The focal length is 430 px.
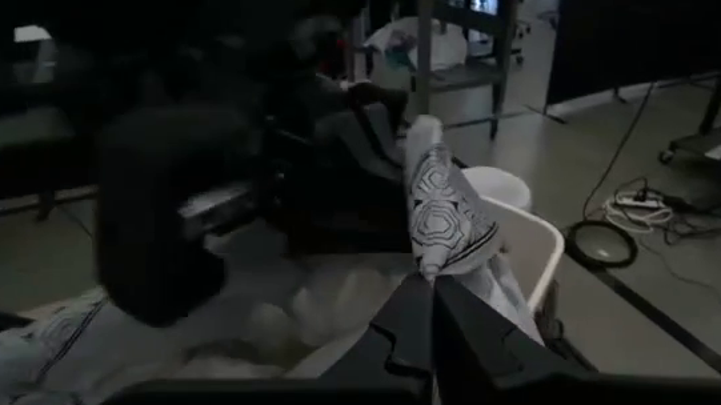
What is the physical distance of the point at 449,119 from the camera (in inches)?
116.88

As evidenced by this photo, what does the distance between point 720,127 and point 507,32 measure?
4.587 ft

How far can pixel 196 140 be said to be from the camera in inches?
4.30

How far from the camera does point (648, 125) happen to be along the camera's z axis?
2.817 meters

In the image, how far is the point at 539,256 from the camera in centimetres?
29.7

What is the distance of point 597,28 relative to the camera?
110.27 inches

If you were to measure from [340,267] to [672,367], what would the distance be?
62.17 inches

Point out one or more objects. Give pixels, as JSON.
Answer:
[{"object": "bag", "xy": [436, 249]}]

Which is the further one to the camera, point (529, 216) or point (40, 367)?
point (529, 216)

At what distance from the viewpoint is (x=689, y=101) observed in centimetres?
312.9

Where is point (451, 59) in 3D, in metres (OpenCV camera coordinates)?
(0.577, -0.908, 2.751)

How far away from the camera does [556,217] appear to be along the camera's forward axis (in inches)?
78.09

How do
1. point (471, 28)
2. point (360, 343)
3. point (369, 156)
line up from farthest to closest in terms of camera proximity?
point (471, 28) > point (369, 156) > point (360, 343)

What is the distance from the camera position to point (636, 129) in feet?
9.072

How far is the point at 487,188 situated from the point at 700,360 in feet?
4.482

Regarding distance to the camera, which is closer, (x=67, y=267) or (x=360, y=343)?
(x=360, y=343)

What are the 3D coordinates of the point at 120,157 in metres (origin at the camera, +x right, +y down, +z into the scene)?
(-0.058, -0.011, 0.109)

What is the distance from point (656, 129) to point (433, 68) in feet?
5.056
